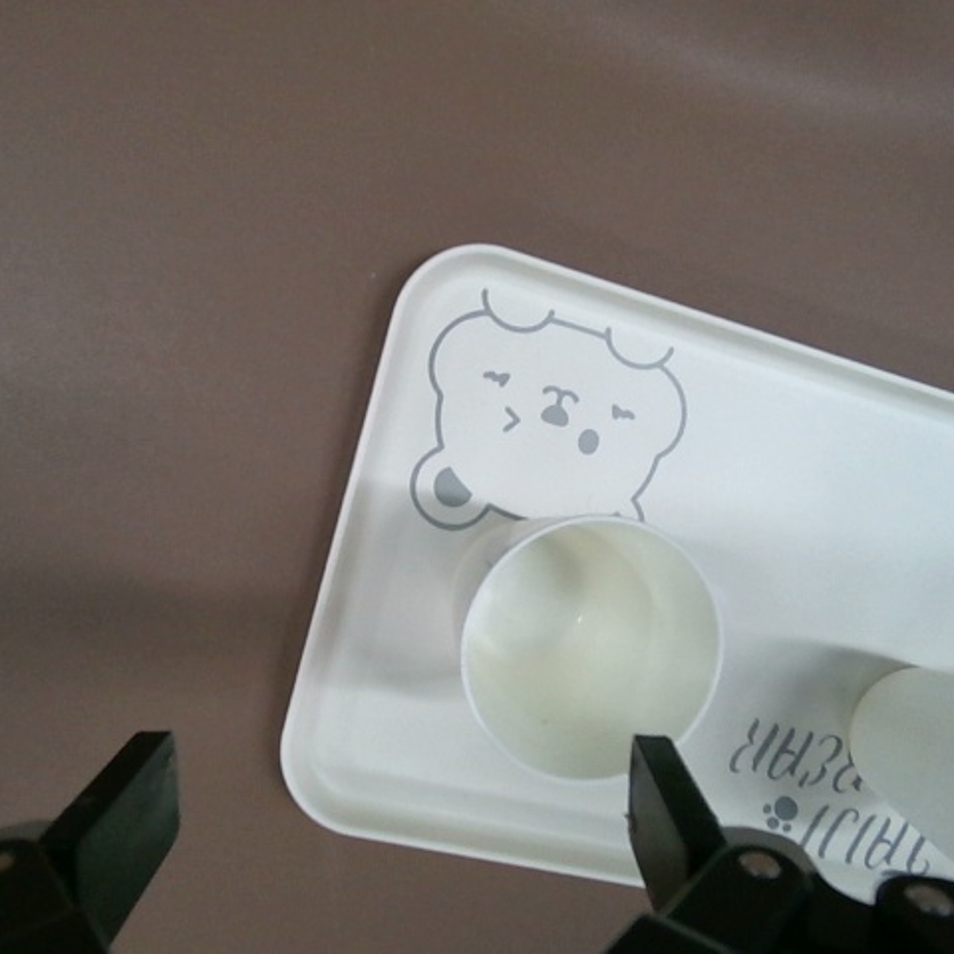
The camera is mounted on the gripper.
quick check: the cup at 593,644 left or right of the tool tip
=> right
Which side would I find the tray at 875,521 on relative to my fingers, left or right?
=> right
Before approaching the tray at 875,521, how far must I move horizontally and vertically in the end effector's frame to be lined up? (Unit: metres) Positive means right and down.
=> (0.186, -0.034)
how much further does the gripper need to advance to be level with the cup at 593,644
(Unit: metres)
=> 0.121
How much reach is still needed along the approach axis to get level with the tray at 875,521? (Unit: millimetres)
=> 157
